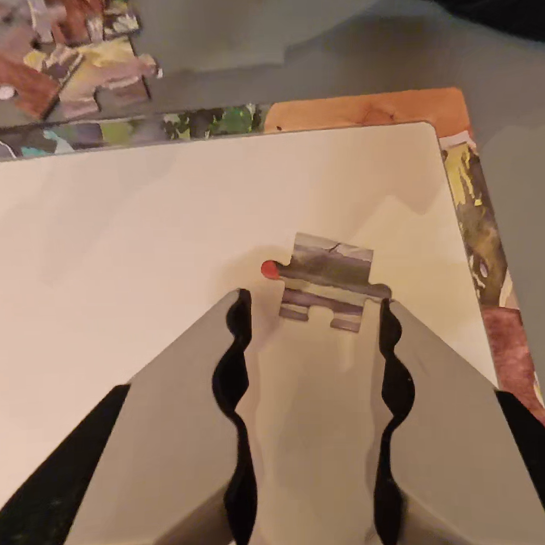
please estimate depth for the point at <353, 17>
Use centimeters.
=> I'd say 20.9 centimeters.
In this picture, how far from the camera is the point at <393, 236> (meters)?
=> It's 0.171 meters away.
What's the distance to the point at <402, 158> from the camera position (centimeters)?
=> The depth is 18.3 centimeters.
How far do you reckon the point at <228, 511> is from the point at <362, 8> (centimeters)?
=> approx 22.0 centimeters
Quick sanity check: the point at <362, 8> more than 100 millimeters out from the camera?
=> yes
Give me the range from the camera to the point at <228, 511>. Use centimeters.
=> The point at <228, 511> sits about 6.5 centimeters away.
